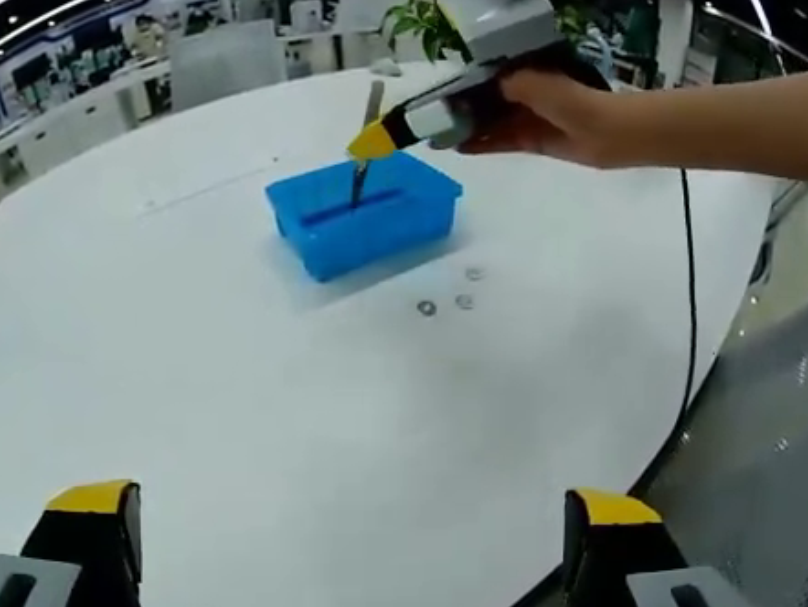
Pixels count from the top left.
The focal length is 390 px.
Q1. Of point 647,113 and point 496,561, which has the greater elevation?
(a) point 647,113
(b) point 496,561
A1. (a) point 647,113

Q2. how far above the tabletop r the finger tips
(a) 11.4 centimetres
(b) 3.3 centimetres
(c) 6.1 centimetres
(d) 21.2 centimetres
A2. (a) 11.4 centimetres

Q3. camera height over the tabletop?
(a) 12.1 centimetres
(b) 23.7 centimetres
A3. (b) 23.7 centimetres

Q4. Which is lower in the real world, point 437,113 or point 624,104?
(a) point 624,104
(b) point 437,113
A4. (b) point 437,113

